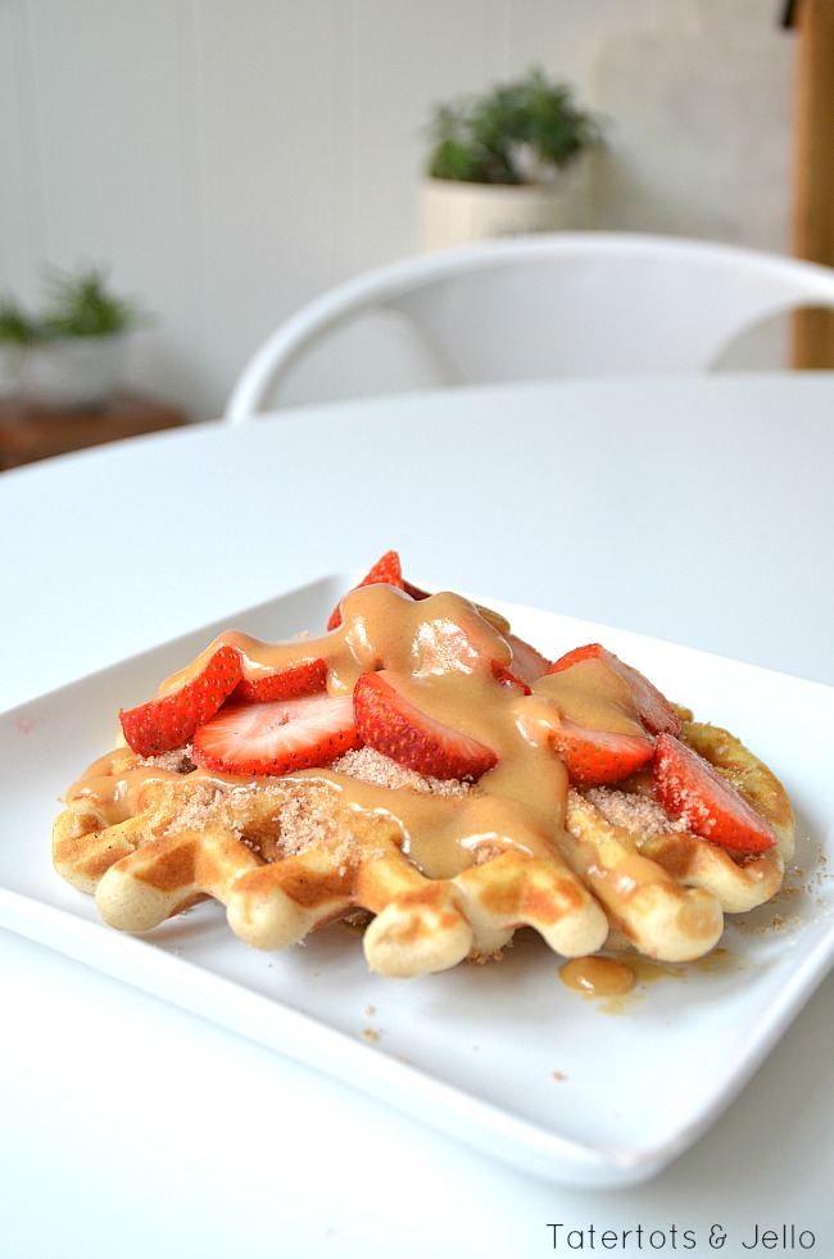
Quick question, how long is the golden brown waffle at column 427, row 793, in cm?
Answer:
Estimated 15.9 cm.
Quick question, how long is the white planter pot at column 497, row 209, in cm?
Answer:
Estimated 12.7 cm.
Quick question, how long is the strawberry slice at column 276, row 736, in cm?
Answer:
Estimated 3.8 cm.
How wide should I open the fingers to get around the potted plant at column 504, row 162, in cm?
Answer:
15.4 cm or so.
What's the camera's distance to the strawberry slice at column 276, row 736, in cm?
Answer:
Around 47.1 cm.
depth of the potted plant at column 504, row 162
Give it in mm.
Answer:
Close to 1590 mm.
